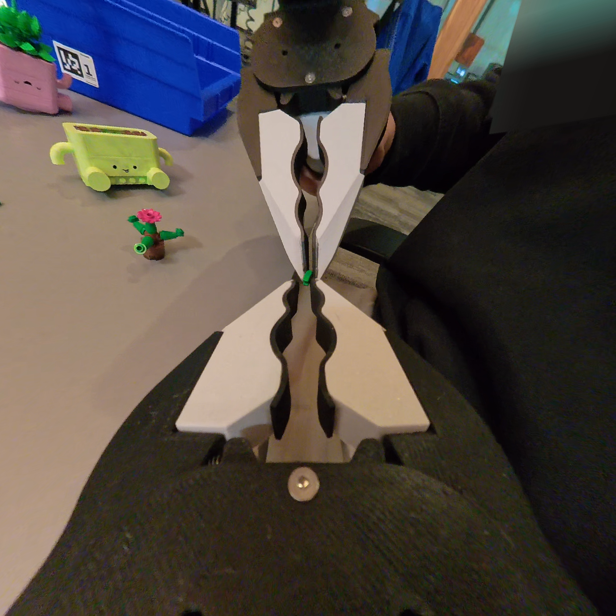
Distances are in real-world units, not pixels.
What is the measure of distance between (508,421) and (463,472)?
103mm

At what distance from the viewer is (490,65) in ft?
12.92

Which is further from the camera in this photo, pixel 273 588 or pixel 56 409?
pixel 56 409

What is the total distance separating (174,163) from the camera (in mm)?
305

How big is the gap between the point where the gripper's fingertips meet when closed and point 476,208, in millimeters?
163

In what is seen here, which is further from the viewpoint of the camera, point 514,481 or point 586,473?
point 586,473

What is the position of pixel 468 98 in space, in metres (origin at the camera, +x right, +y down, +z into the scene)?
(0.165, -0.214, 0.264)

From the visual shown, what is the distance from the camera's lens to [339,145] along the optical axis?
0.14m

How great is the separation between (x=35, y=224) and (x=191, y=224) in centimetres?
10.8

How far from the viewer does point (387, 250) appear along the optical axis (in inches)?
15.33

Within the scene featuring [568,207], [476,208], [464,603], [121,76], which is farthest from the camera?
[121,76]

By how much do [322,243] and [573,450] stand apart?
0.15m

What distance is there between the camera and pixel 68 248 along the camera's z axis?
0.19 meters

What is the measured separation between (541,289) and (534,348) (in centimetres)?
3.8

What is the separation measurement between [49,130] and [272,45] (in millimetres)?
271

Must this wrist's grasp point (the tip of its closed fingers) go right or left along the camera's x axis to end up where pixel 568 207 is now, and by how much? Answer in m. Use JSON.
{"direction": "right", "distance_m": 0.158}

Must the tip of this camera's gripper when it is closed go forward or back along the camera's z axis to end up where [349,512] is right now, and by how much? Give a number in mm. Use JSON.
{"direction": "back", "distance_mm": 106}

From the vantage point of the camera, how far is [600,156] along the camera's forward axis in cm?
14.8

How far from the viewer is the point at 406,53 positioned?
1528 mm

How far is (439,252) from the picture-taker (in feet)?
0.71

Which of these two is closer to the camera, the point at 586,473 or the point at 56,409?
the point at 586,473

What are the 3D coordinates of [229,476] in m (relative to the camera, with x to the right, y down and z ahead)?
(-0.016, 0.033, 0.051)

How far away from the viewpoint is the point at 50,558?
1.75 inches

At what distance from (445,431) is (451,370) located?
0.12 m

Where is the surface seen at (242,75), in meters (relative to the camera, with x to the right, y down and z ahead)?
(-0.040, -0.141, 0.157)

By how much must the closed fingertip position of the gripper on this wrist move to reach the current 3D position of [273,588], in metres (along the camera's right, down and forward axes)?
(-0.005, 0.056, -0.114)

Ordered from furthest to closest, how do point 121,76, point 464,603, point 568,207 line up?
1. point 121,76
2. point 568,207
3. point 464,603
